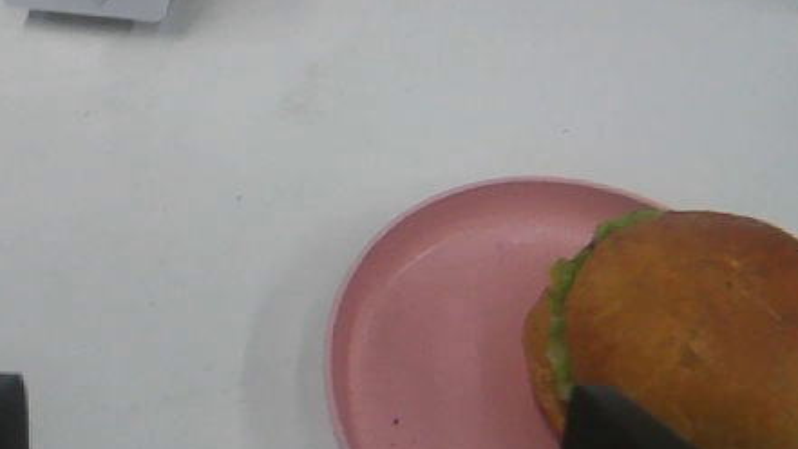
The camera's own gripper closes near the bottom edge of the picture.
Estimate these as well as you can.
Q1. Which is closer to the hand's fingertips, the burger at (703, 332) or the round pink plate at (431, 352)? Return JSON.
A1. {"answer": "burger"}

